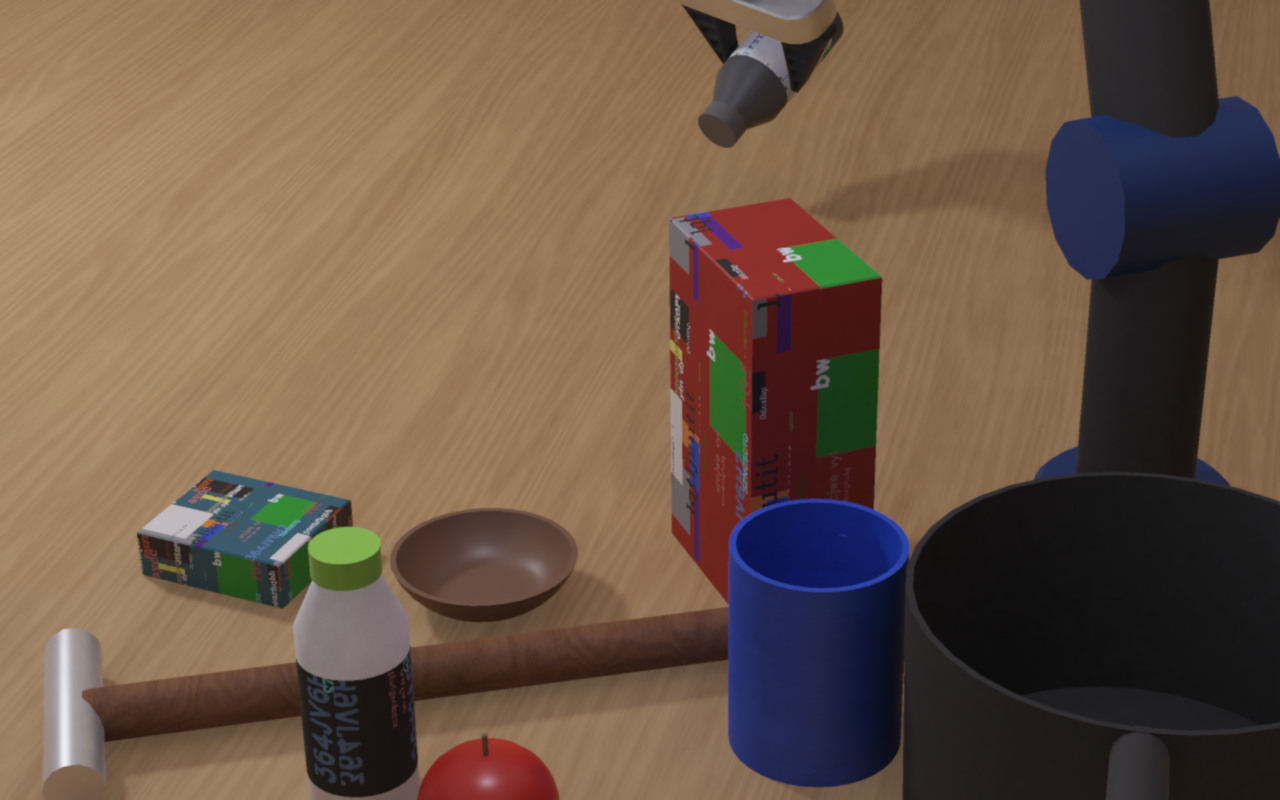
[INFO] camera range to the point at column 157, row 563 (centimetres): 120.8
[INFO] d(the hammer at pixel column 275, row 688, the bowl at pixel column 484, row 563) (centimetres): 16.1
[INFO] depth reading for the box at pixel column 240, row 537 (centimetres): 119.7
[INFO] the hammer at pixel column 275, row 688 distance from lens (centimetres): 108.7
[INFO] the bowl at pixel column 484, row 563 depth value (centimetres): 121.4
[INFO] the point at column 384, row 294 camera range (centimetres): 151.2
